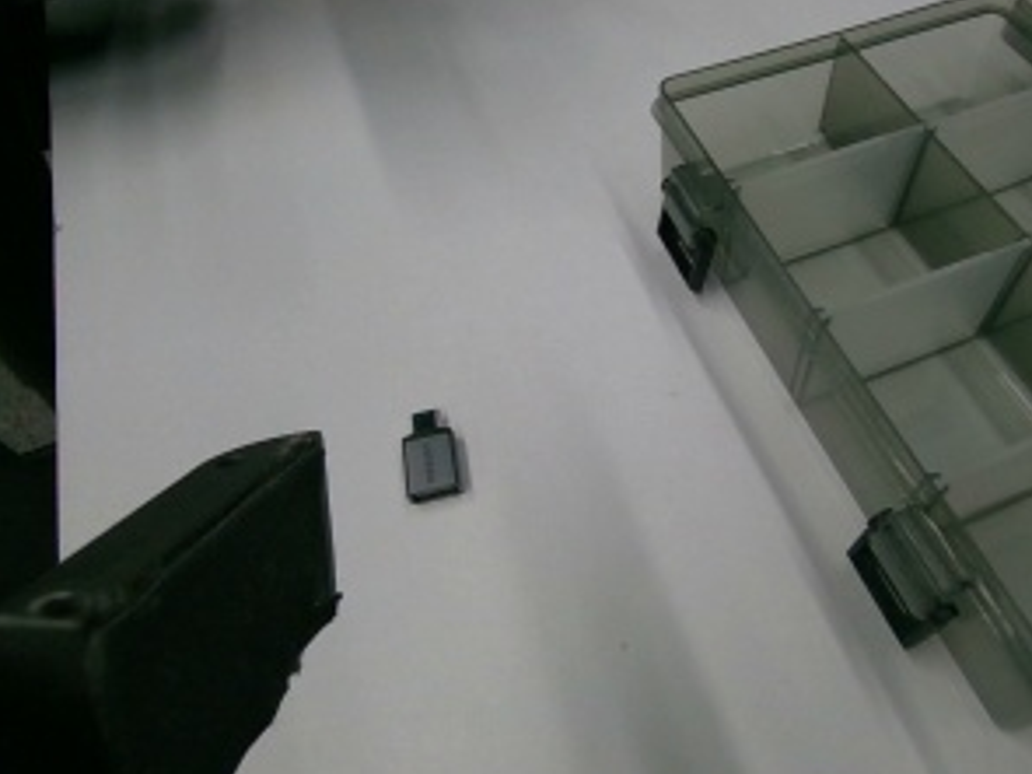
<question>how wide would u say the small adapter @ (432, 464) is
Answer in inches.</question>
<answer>0.6</answer>
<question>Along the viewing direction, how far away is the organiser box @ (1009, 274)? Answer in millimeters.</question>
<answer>201</answer>
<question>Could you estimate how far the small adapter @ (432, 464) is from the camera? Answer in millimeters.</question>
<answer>207</answer>
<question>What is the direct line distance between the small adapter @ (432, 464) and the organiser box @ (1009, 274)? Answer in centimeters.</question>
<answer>16.3</answer>
